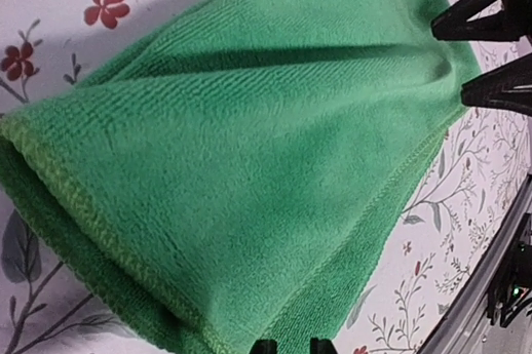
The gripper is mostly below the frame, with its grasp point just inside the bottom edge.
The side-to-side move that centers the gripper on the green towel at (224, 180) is 2 cm to the left.
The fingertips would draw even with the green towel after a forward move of 4 cm.
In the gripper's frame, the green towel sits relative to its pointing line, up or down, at 4 cm up.
